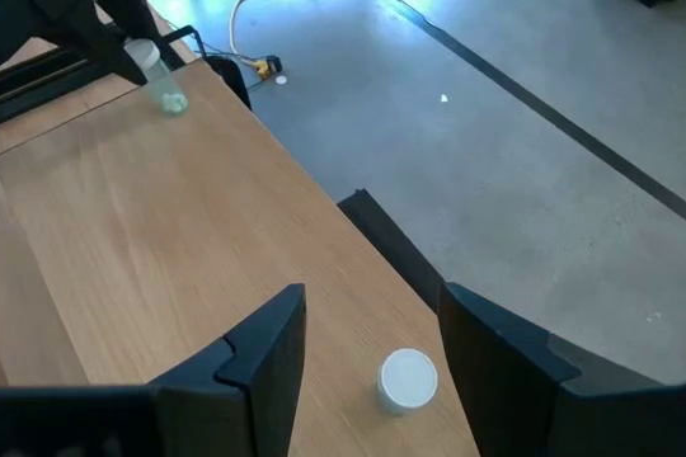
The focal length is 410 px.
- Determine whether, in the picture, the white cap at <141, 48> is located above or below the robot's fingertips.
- In the picture, the white cap at <141, 48> is above the robot's fingertips.
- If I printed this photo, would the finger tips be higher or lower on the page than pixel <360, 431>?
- The finger tips are higher in the photo.
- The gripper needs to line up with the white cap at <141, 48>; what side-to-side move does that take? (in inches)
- Roughly 6 inches to the left.
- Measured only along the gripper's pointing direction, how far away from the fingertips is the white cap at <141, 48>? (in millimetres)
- It's 251 millimetres.
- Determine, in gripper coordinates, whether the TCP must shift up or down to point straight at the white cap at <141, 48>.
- You'd move up.
